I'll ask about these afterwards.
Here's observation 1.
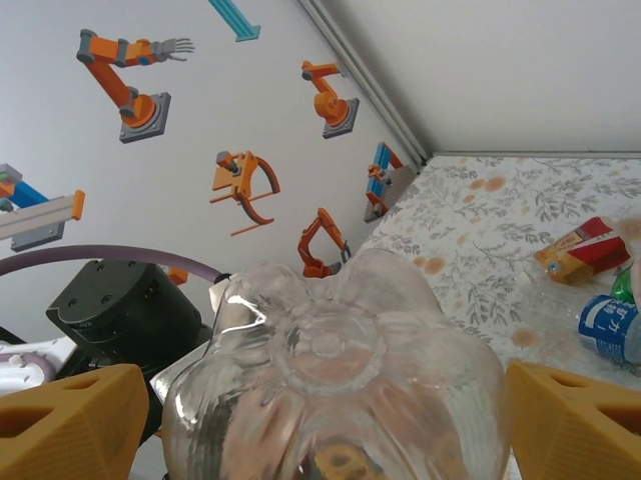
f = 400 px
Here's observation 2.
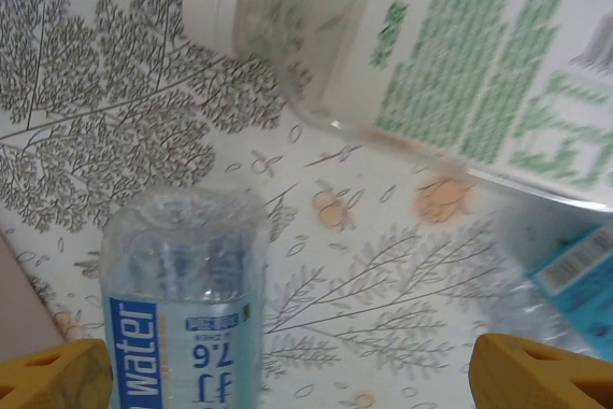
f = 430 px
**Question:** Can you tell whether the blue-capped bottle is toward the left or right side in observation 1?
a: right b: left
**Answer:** a: right

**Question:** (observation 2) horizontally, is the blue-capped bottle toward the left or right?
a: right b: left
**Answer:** b: left

